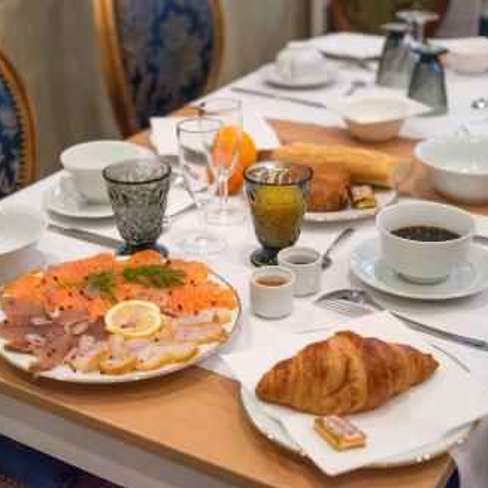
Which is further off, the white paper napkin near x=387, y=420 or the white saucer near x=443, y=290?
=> The white saucer
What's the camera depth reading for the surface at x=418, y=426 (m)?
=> About 1.08 m
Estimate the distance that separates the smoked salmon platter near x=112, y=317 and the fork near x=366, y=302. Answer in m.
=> About 0.26 m
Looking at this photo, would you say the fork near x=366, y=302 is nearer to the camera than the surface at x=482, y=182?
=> Yes
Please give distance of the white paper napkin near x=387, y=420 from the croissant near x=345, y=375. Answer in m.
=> About 0.05 m
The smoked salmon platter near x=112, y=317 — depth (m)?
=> About 1.23 m
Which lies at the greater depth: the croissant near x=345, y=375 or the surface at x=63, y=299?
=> The surface at x=63, y=299
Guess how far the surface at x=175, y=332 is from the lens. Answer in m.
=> About 1.20 m
